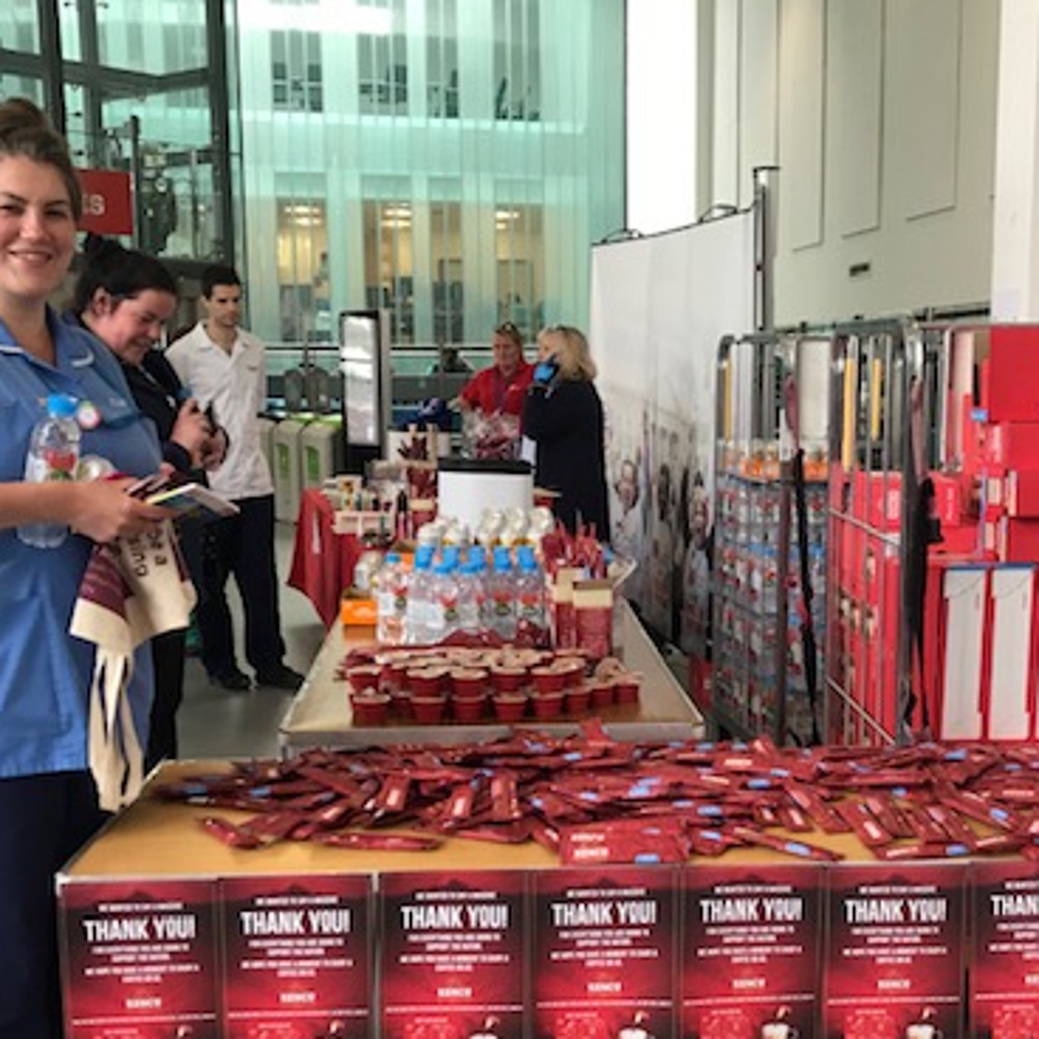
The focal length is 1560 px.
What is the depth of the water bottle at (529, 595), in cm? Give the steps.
Opposite edges: (529, 545), (532, 645)
Physical size ≈ 24.4 cm
Size in pixels = √((532 - 529)² + (645 - 545)²) = 100 px
Depth = focal length · physical size / size in pixels = 1560 · 24.4 / 100 = 380.6 cm
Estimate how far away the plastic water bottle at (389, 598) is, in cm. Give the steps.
Opposite edges: (393, 551), (386, 645)
Physical size ≈ 22.6 cm
Size in pixels = √((393 - 386)² + (645 - 551)²) = 94 px
Depth = focal length · physical size / size in pixels = 1560 · 22.6 / 94 = 375.1 cm
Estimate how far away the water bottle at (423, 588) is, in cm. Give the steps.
Opposite edges: (426, 544), (426, 645)
Physical size ≈ 24.0 cm
Size in pixels = 645 - 544 = 101 px
Depth = focal length · physical size / size in pixels = 1560 · 24.0 / 101 = 370.7 cm
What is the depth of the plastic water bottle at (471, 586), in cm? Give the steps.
Opposite edges: (472, 544), (471, 639)
Physical size ≈ 22.7 cm
Size in pixels = √((472 - 471)² + (639 - 544)²) = 95 px
Depth = focal length · physical size / size in pixels = 1560 · 22.7 / 95 = 372.8 cm
